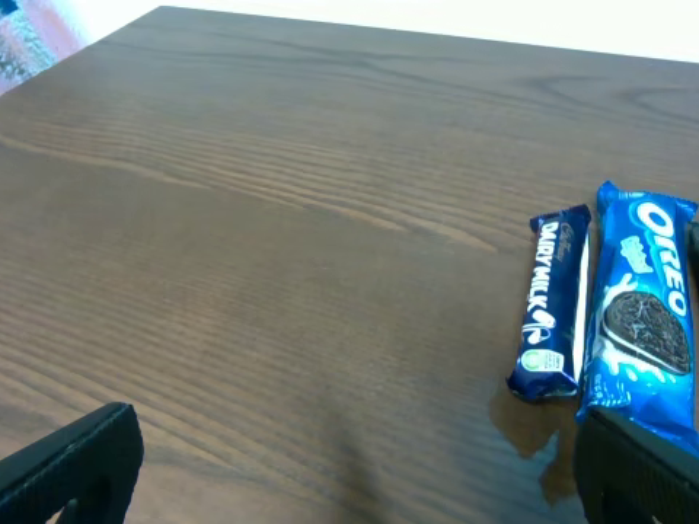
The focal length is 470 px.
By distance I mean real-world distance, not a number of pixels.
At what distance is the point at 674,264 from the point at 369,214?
18.7 centimetres

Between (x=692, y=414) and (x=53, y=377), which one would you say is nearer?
(x=692, y=414)

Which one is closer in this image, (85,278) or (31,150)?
(85,278)

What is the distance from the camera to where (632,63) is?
1.625 feet

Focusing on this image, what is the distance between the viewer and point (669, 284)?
235mm

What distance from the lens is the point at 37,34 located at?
0.729 metres

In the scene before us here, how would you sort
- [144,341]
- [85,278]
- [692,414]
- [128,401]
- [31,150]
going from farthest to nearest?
[31,150] → [85,278] → [144,341] → [128,401] → [692,414]

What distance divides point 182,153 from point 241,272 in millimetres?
157

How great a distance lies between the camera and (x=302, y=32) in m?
0.580

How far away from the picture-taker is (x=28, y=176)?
1.271ft

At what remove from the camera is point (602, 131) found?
1.332ft

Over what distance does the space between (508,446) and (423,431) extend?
0.041m

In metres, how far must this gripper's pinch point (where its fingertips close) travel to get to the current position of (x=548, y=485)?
0.159

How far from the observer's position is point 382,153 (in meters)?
0.393

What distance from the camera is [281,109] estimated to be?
0.449 metres

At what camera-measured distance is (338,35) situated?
56.9cm

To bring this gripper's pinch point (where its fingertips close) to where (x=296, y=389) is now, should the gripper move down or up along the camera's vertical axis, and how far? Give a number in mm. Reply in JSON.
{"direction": "down", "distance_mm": 33}

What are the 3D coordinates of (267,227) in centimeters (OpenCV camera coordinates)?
(-5.8, -2.4, 33.4)

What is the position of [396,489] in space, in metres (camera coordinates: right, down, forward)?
(0.021, 0.102, 0.211)

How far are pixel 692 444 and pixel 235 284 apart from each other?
245 mm

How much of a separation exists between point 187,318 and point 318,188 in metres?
0.141

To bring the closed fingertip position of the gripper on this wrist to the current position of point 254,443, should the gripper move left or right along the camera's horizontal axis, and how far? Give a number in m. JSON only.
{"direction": "left", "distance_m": 0.046}

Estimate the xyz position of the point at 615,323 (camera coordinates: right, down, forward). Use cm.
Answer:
(12.6, 2.9, 22.2)

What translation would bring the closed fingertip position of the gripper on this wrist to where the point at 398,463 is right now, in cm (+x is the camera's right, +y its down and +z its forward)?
(2.3, 6.0, 12.4)

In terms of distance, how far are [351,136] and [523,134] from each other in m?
0.148

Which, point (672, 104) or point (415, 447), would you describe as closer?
point (415, 447)

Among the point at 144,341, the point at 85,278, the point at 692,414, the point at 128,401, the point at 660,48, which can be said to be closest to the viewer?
the point at 692,414
